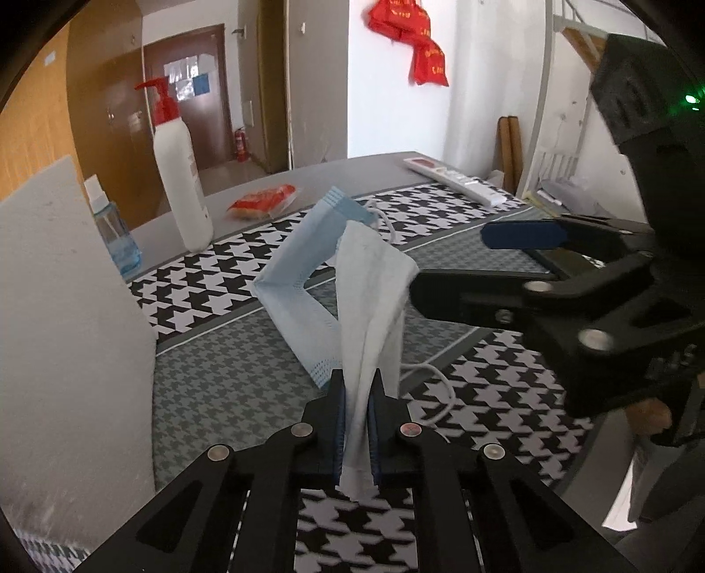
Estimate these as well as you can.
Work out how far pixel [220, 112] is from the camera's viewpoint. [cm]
~246 centimeters
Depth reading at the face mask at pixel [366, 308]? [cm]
~12 centimeters
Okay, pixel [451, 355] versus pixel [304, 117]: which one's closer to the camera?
pixel [451, 355]
